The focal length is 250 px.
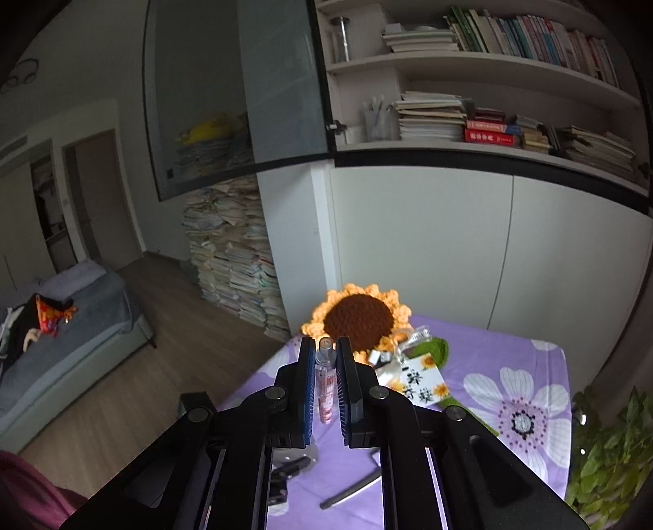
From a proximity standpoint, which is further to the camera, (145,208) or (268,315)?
(145,208)

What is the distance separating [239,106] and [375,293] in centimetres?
50.5

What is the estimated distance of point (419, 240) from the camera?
66.6 centimetres

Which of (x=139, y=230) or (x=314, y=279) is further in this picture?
(x=139, y=230)

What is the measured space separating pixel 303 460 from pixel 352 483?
8.0cm

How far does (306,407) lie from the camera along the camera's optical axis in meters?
0.074

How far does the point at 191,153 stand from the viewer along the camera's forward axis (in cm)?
37.3

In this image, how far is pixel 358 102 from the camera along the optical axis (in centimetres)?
63.0

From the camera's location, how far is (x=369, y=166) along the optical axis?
653mm

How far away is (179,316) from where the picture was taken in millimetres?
1555

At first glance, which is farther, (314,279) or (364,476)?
(314,279)

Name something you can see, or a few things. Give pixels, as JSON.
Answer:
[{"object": "pink patterned barrel", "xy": [325, 376]}]

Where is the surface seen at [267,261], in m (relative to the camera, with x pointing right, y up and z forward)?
(-0.258, 0.077, 1.126)

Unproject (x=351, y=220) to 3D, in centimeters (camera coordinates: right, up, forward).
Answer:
(8.3, 17.9, 75.7)

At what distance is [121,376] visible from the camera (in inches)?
40.46

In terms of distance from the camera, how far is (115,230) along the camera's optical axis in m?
2.635

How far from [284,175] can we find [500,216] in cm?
63.1

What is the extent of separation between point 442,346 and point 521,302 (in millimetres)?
379
